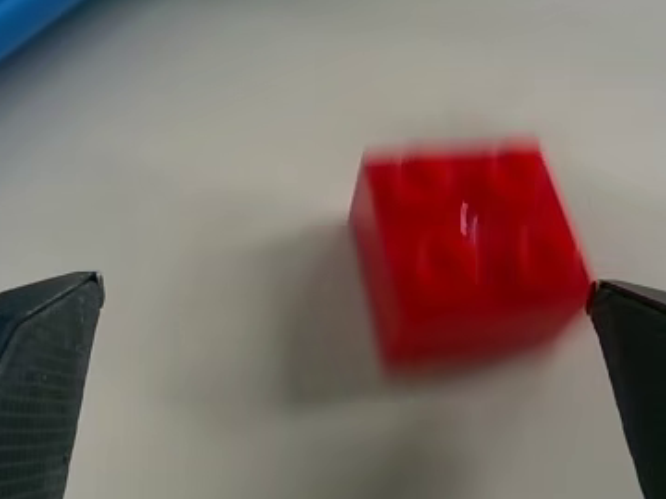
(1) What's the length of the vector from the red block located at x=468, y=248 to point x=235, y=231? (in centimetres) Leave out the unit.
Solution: 4.5
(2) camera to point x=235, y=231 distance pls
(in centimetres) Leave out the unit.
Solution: 13.8
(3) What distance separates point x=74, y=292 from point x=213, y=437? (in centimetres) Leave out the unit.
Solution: 4.0
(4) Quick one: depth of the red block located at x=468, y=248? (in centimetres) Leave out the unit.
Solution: 11.7
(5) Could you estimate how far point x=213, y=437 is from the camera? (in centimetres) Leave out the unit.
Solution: 11.7
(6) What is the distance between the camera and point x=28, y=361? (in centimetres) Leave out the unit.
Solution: 7.3
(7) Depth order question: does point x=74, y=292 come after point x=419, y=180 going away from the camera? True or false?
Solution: false
